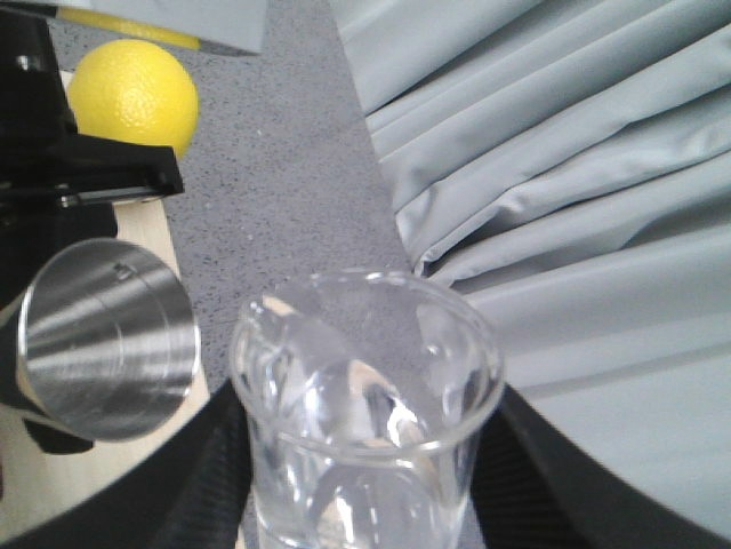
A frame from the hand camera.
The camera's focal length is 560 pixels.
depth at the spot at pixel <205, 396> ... 32.5 centimetres
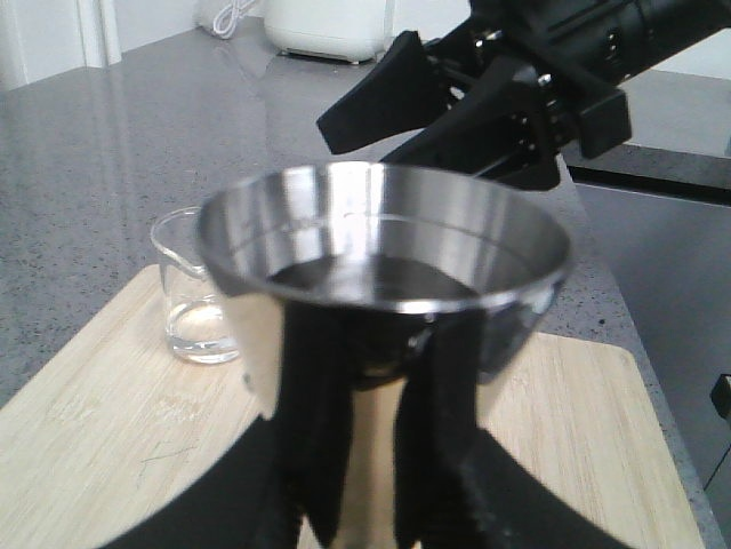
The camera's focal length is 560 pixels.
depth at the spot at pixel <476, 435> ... 7.9 centimetres
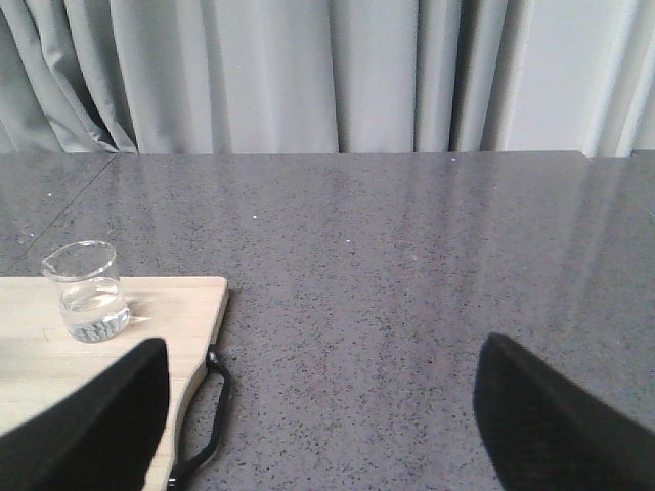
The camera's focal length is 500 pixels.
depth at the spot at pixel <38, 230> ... 54.6 centimetres
